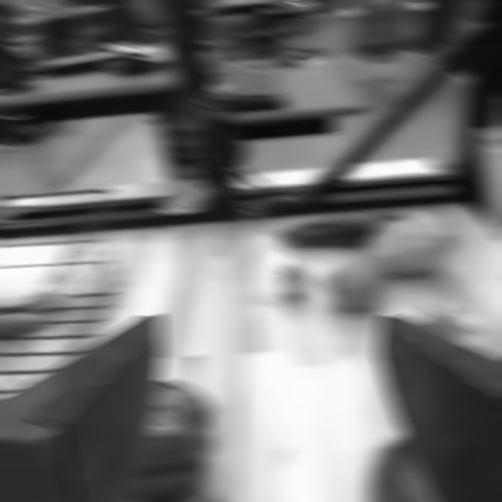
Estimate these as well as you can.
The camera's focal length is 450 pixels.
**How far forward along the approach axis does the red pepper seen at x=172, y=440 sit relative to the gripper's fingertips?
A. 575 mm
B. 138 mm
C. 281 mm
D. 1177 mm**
B

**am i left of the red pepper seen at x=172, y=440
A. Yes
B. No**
B

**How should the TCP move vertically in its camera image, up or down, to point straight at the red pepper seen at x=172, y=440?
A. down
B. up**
A

